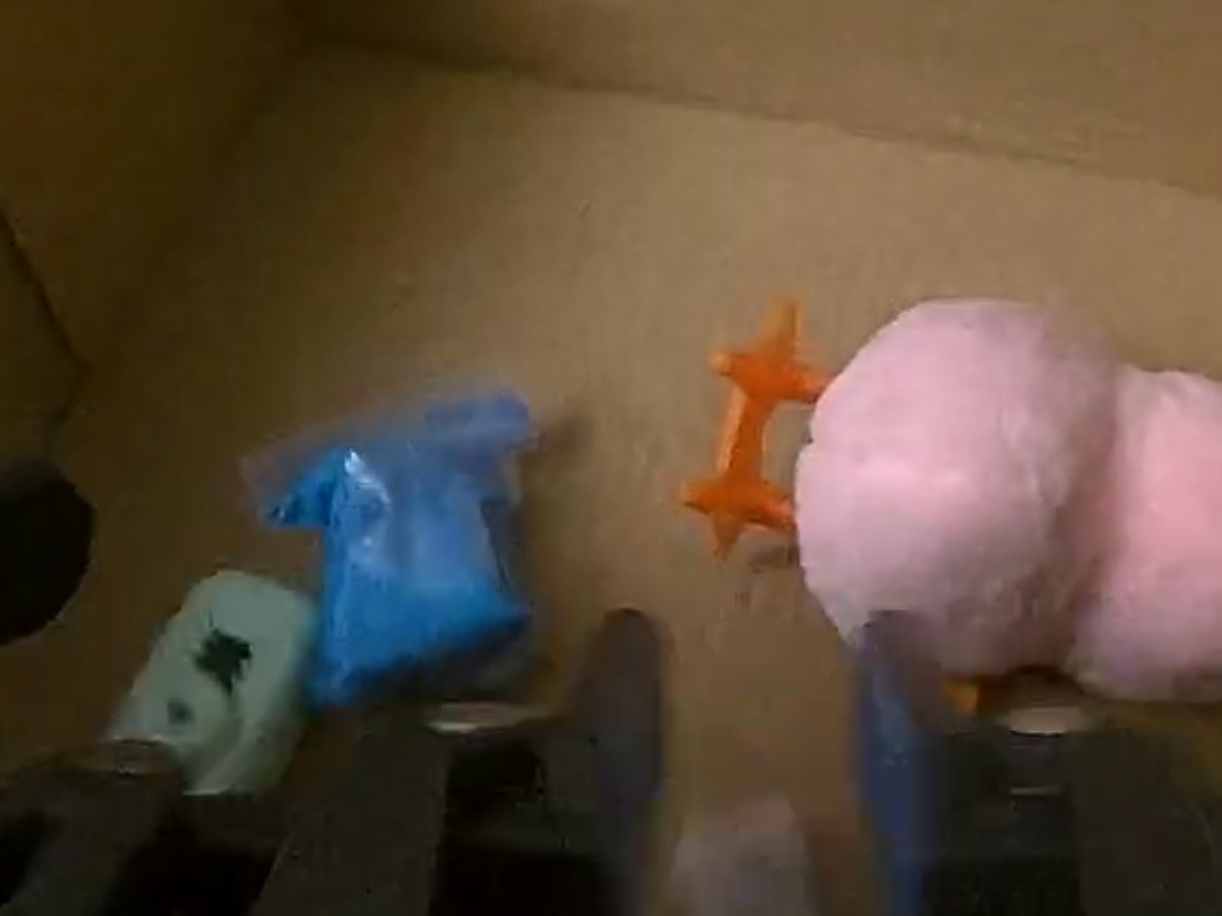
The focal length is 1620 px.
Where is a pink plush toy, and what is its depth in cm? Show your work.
Pixel: (1132, 531)
Edges: (1017, 669), (1126, 366)
Size in the image = √((1126 − 1017)² + (669 − 366)²) = 322 px
Real size ≈ 4.4 cm
Depth = focal length × real size / size in the image = 1620 × 4.4 / 322 = 22.1 cm
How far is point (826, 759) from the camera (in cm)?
23.1
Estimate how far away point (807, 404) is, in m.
0.238
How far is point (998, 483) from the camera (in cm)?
20.3
